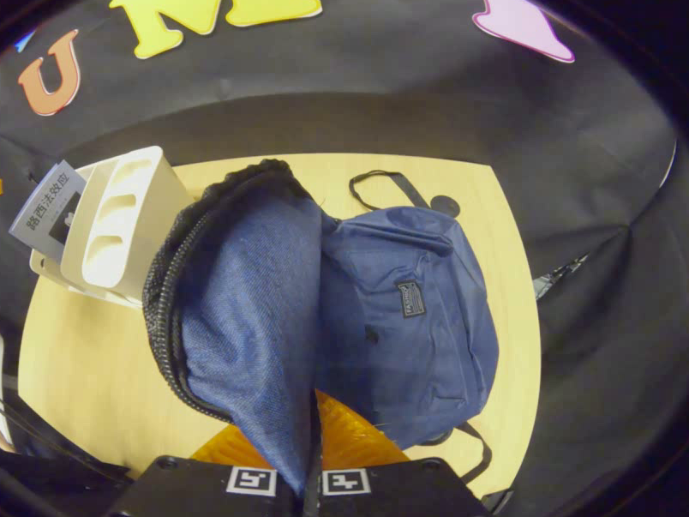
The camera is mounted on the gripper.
**Question:** How far is the bookshelf at column 122, row 220 from me, looking through this camera, in centimetres?
**Answer:** 32.9 centimetres or so.

**Question:** How far is the blue schoolbag at column 405, row 323 from me, looking through this camera, in centimetres?
**Answer:** 36.5 centimetres or so.

**Question:** How far is the point at column 404, row 471 from me, looking through this camera, in centimetres?
**Answer:** 6.0 centimetres or so.

**Question:** How far is the point at column 489, row 390 from me, looking through this camera, in centimetres?
**Answer:** 30.3 centimetres or so.

